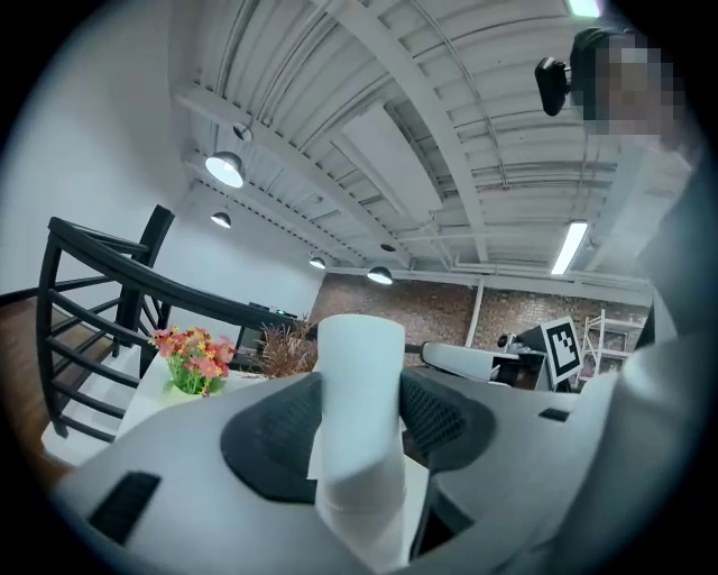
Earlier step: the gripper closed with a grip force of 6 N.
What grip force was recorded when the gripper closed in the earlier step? 6 N
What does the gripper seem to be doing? It seems to be holding a smooth white cylindrical object between its fingers.
How far off is the point at [471, 277] from whoever took this picture? Reply in plain English. The depth is 13.3 feet.
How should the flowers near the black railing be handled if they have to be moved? Hold them gently from the base so the petals and stems aren't crushed.
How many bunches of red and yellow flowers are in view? There is one bunch of red and yellow flowers.
